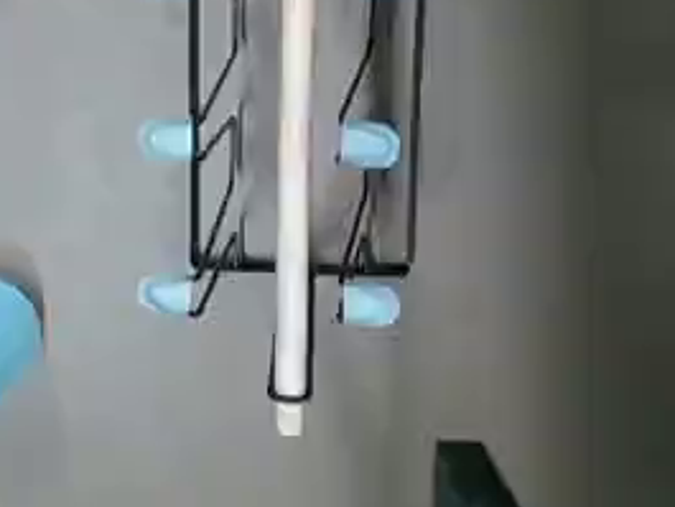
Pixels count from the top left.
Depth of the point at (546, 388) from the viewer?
639 mm.
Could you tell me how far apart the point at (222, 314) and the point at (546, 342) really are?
196 mm.
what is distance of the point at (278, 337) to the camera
440 mm.
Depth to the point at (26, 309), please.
601 mm.
